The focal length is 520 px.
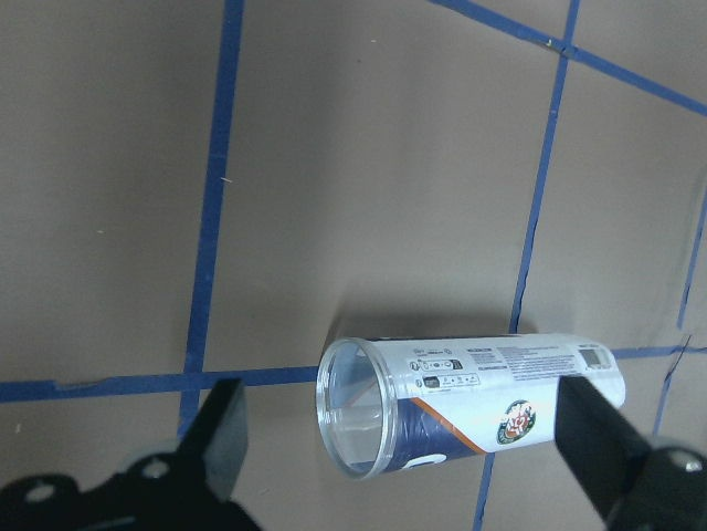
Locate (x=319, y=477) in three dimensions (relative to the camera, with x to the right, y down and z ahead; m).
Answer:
(-0.028, 0.139, 0.335)

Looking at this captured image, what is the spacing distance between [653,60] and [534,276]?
21.0 cm

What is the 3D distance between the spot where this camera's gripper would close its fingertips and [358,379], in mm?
149

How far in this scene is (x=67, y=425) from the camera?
0.252 metres

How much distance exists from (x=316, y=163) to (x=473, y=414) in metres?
0.165

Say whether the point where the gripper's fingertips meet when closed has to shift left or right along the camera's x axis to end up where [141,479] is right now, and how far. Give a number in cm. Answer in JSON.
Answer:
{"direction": "left", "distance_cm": 5.2}

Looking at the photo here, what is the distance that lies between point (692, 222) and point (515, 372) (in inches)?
12.67

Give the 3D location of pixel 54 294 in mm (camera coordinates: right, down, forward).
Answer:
(-143, 15, 239)

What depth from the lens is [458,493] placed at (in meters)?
0.407

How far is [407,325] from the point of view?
0.349m

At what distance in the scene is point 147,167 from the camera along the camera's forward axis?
0.818ft

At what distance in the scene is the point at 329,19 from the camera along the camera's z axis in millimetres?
282

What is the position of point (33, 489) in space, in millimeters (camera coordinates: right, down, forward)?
(-59, 40, 92)

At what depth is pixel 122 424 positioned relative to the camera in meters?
0.265

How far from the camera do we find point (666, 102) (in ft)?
1.469

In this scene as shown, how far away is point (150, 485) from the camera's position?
0.094 meters

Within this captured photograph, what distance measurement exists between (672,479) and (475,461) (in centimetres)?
34.0

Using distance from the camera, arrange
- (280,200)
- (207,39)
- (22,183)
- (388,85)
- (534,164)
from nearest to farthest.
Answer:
(22,183), (207,39), (280,200), (388,85), (534,164)

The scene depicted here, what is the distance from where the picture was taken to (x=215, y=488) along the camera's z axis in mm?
111

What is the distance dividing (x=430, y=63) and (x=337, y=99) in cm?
6.9

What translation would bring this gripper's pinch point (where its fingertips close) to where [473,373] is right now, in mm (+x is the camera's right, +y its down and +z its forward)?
(51, 23, 133)

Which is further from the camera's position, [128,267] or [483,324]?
[483,324]

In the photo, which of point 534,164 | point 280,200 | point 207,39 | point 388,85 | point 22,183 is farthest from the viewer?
point 534,164

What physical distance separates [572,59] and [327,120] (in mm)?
208

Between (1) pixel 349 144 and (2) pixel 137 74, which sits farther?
(1) pixel 349 144

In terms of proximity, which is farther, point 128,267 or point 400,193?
point 400,193

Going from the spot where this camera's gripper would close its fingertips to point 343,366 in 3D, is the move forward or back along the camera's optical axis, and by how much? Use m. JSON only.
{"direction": "forward", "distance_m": 0.146}
